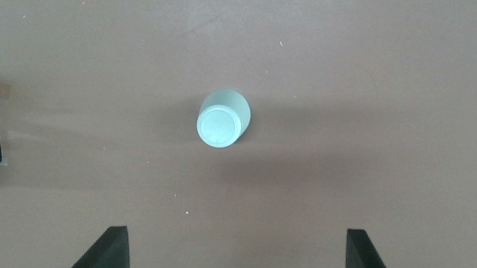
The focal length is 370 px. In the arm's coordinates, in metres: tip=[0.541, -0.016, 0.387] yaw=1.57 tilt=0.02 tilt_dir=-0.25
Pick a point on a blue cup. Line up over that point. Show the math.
Blue cup: pixel (224, 116)
Spot straight below the gripper: (257, 108)
Error right in the image ≈ -0.040 m
Error up in the image ≈ 0.003 m
Image right, in the arm's axes = (cos(yaw), sin(yaw)) = (cos(1.57), sin(1.57)) = (0.001, 1.000)
Image up, in the arm's axes = (-sin(yaw), cos(yaw)) = (-1.000, 0.001)
Move = error right × image right + error up × image up = -0.040 × (0.001, 1.000) + 0.003 × (-1.000, 0.001) = (-0.003, -0.040) m
New position = tip + move = (0.541, -0.016) + (-0.003, -0.040) = (0.538, -0.056) m
Length of the move = √((-0.003)² + (-0.040)²) = 0.040 m
Lined up before the move (within 0.02 m)? 0.040 ≥ 0.02, so no
